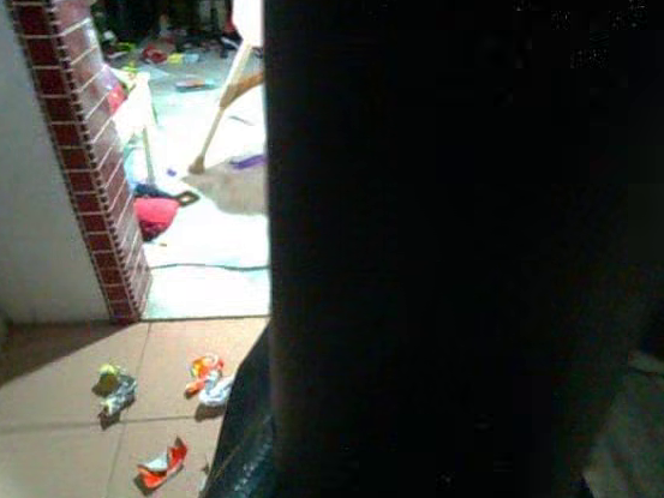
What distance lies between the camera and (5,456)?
0.880 meters

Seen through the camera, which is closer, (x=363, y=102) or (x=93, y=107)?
(x=363, y=102)

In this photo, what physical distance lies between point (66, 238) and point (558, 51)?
1.085 meters

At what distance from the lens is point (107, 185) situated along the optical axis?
92.8 centimetres

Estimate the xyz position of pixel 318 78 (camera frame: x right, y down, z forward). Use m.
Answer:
(-0.001, -0.019, 0.053)

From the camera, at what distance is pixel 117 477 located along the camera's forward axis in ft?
2.818

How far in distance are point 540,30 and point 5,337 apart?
128.9 centimetres

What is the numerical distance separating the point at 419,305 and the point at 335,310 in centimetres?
1.1

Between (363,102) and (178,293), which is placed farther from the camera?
(178,293)

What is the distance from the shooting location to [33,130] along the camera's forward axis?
83.9 centimetres

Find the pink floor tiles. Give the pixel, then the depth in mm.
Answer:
(21, 444), 896 mm

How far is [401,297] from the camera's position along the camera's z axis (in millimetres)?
61

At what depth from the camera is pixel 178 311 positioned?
1166 mm

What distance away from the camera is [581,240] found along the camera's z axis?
0.179 ft

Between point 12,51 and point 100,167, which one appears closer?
point 12,51

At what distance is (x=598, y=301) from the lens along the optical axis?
5.8cm

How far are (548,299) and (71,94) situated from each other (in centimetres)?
91.3

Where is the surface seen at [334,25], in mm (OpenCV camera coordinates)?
(0, -24, 51)
